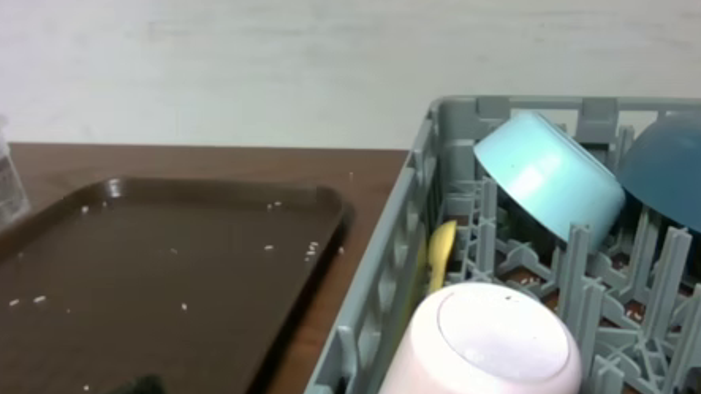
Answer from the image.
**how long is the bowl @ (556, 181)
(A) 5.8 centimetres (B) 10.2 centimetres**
B

